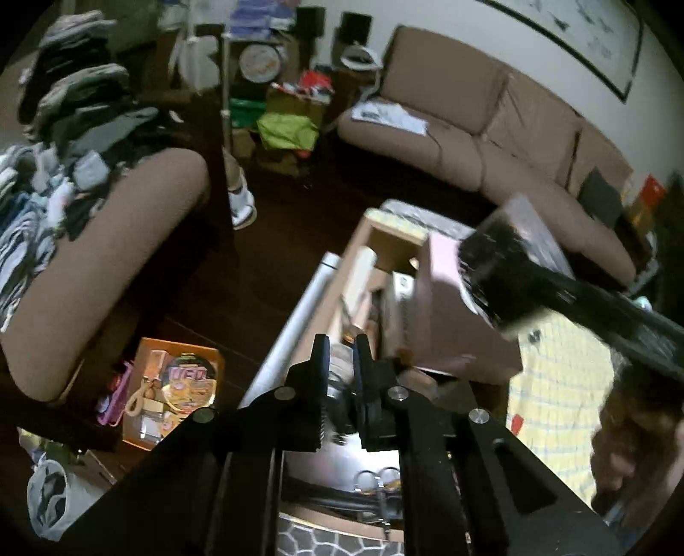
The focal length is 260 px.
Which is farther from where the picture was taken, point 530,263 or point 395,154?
point 395,154

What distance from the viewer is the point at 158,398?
52.1 centimetres

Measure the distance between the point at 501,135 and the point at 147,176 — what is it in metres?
1.527

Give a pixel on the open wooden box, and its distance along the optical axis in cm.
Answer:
(376, 240), 37.5 cm

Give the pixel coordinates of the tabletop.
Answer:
(556, 385)

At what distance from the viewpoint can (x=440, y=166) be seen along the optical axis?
2.908 ft

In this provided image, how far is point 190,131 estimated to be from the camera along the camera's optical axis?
0.543 m

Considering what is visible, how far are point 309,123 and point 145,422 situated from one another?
1256mm

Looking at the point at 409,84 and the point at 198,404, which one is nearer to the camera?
the point at 198,404

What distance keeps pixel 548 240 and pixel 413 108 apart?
1436 millimetres

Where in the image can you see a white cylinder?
[299, 317]

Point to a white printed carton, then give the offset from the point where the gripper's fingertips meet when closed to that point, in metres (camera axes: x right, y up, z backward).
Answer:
[402,308], offset (0.069, -0.001, -0.153)

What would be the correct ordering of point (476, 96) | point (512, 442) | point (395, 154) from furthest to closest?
point (476, 96) > point (395, 154) > point (512, 442)

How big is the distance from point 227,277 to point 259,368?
350 mm

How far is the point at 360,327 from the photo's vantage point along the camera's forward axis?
28.5 cm

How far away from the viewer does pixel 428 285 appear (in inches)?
10.42

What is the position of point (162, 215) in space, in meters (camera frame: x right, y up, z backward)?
(-0.402, 0.136, -0.490)

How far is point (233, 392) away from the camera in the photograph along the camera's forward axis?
2.117 ft

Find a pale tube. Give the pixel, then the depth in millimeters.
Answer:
(359, 274), 313 millimeters

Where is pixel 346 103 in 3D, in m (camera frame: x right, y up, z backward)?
(0.026, 0.692, -0.901)

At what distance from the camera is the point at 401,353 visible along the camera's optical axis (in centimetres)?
24.4

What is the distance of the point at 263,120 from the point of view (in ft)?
3.325
